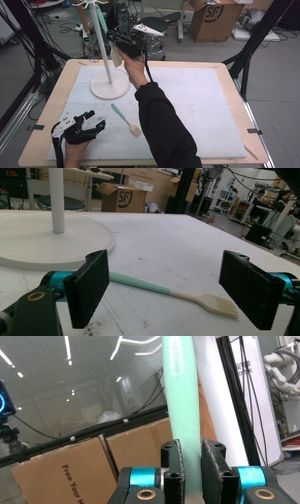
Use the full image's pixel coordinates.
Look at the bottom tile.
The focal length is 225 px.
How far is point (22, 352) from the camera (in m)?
2.137
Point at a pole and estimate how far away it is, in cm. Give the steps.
Pixel: (214, 395)
Edge pixels: (206, 400), (229, 393)
Span in pixels = sqrt((229 - 206)**2 + (400 - 393)**2) = 24 px
Real span ~ 1.8 cm
Depth = focal length * real span / span in pixels = 225 * 1.8 / 24 = 16.9 cm
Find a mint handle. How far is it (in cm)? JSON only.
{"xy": [179, 390], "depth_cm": 11.9}
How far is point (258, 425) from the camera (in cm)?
215.1
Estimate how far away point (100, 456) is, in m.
1.715
